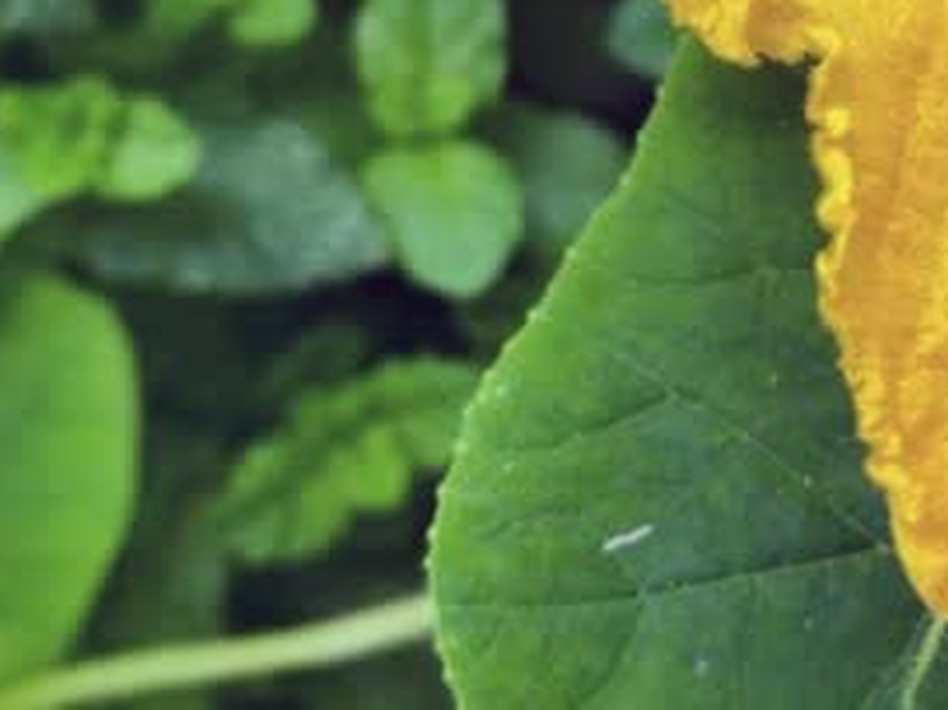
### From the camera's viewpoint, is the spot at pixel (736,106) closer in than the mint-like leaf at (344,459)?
yes

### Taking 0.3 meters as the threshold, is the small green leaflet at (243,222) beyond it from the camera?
yes

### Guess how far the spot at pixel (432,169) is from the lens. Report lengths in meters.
0.586 meters

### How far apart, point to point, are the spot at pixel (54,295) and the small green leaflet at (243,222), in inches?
1.0 inches

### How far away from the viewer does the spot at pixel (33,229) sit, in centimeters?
58.8 centimeters

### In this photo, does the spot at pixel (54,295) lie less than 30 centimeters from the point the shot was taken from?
no

